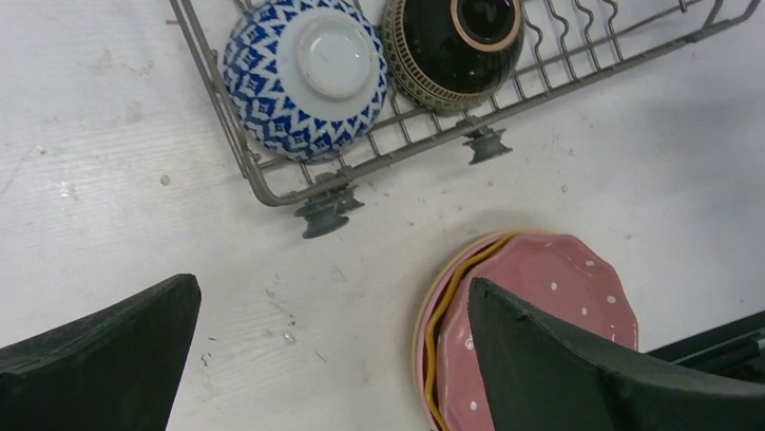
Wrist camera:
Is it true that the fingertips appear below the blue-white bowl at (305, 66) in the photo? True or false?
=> true
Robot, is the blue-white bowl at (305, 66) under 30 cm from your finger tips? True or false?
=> true
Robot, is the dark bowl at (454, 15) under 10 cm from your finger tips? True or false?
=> false
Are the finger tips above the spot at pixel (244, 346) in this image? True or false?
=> true
